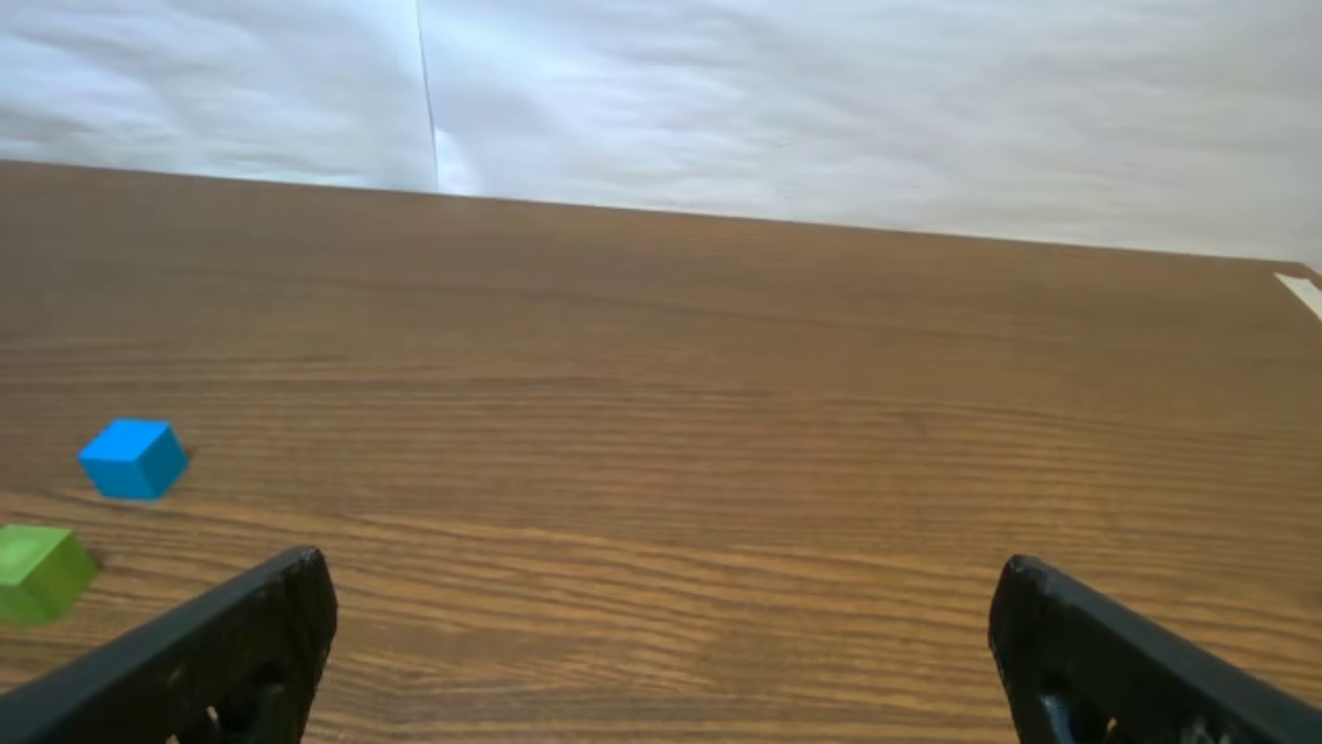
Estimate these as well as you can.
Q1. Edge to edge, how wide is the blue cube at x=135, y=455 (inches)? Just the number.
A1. 1.6

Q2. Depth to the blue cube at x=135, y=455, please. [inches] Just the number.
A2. 12.0

